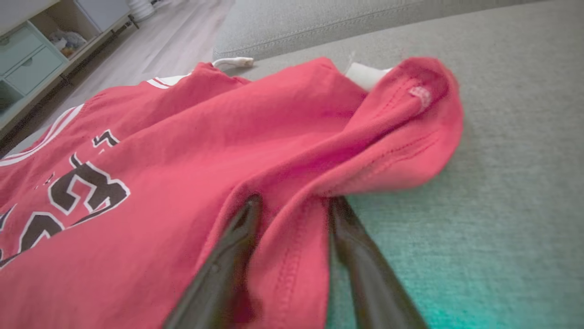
How far back from the lens is the spot at [339, 220] (centimeters)? I'd estimate 8.9 cm.
What is the depth value of the garment at [182, 151] (centimeters)? That's 14.8 cm.
The spot at [381, 110] — depth (centimeters)? Close to 10.7 cm.
how far away is the spot at [436, 237] from the camera in this shot
(Unit: centimeters) I'd estimate 8.5 cm.
Report the depth value at the spot at [90, 298]. (Unit: centimeters) 9.2 cm.
How far from the camera would you say the spot at [260, 143] is (centimeters)? It's roughly 13.7 cm from the lens.
Between the spot at [135, 44] and the spot at [112, 292], what's closest to the camera? I'd say the spot at [112, 292].
